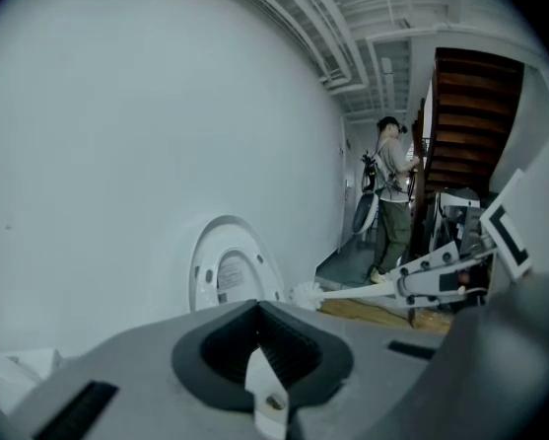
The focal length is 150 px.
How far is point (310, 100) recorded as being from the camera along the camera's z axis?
1.175 metres

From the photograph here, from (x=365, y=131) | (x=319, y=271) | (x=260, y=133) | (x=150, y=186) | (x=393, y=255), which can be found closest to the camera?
(x=150, y=186)

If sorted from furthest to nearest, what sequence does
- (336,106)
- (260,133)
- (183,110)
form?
(336,106) > (260,133) > (183,110)

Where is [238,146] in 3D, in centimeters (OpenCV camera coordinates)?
(-15.7, -33.0, 61.6)

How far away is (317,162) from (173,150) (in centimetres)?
119.6

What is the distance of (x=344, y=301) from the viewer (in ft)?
3.952

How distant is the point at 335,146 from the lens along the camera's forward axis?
5.789ft

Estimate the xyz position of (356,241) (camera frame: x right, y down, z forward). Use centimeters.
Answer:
(173.7, 43.4, 296.9)

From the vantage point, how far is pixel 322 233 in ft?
5.120

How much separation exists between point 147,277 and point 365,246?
123.97 inches

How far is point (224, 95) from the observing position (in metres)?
0.525

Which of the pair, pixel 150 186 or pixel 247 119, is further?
pixel 247 119

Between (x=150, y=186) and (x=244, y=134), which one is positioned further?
(x=244, y=134)

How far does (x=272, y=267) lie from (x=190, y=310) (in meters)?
0.366

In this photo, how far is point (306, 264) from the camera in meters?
1.304

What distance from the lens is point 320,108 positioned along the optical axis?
136.8cm

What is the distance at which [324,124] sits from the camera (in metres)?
1.450

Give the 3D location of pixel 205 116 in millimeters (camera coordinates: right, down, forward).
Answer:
(-258, -405, 479)

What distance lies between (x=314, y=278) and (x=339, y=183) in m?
1.281

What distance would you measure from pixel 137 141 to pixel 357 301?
1.771m

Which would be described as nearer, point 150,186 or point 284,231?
point 150,186

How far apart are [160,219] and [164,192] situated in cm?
8.8

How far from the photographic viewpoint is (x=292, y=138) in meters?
0.955
